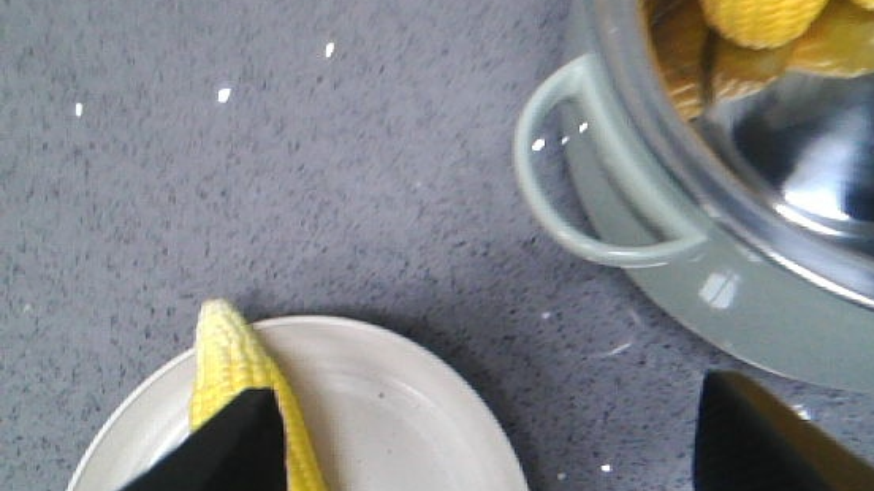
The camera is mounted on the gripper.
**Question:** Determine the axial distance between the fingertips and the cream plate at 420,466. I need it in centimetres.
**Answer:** Close to 17.4 cm.

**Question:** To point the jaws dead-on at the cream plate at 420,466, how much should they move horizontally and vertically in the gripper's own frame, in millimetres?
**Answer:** Go 26 mm to the left and 142 mm down.

